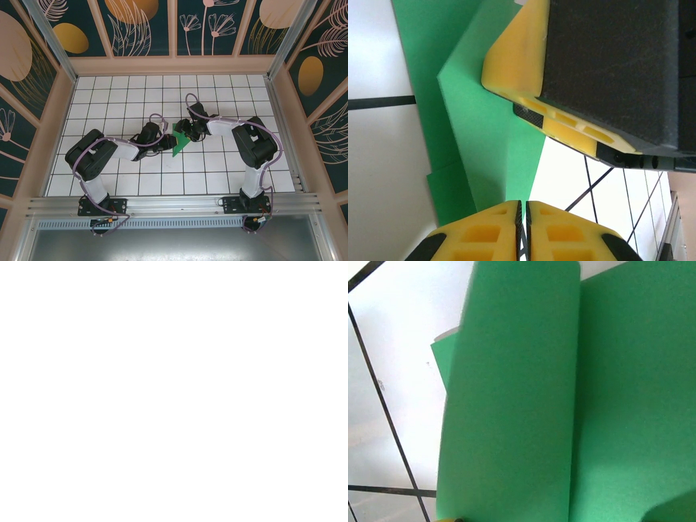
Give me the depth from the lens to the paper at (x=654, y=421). 73 mm
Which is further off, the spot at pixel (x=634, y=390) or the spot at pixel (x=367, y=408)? the spot at pixel (x=367, y=408)
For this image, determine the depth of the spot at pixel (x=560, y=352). 80 mm
